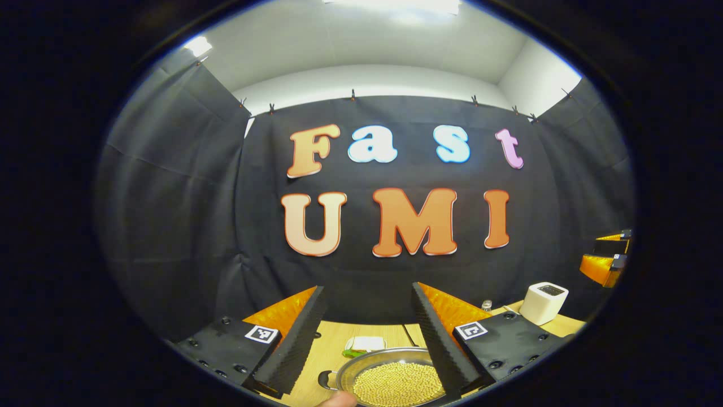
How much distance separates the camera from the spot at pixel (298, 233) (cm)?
~71.8 cm
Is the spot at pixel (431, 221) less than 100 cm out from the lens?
yep
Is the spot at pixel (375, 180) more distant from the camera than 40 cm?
yep
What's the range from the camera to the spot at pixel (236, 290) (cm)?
~57.7 cm
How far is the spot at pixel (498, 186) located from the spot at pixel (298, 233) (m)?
~0.902 m
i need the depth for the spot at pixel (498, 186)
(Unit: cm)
~62.3 cm
